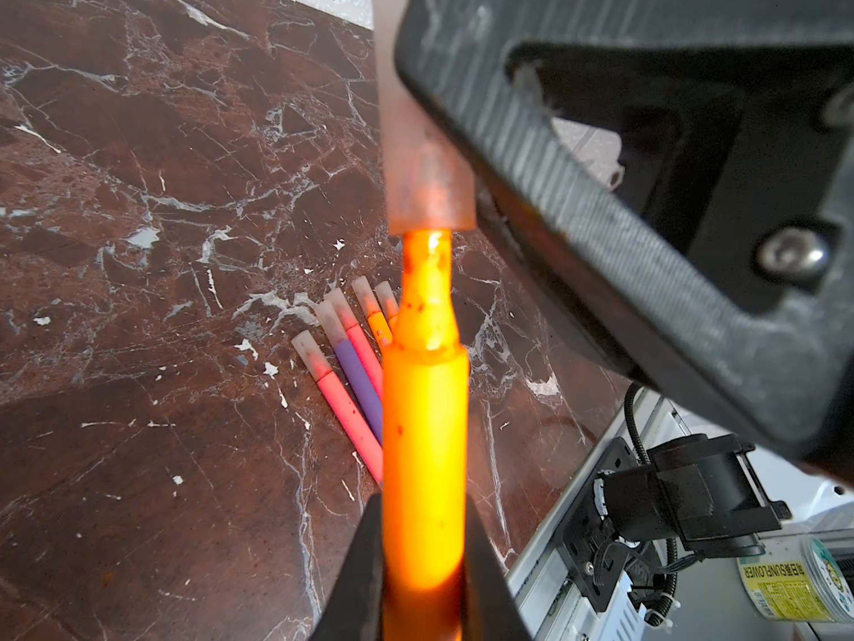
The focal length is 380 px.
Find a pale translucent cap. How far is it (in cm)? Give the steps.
Position in the image: (303, 341)
Opposite edges: (298, 334), (324, 375)
Span in pixels = √((324 - 298)² + (375 - 334)²) = 49 px
True span ≈ 3.6 cm
Depth = focal length · true span / span in pixels = 380 · 3.6 / 49 = 27.9 cm
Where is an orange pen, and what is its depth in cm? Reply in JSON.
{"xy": [378, 325], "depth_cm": 34.5}
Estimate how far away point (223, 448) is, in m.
0.24
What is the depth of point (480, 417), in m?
0.38
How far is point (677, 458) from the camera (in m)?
0.34
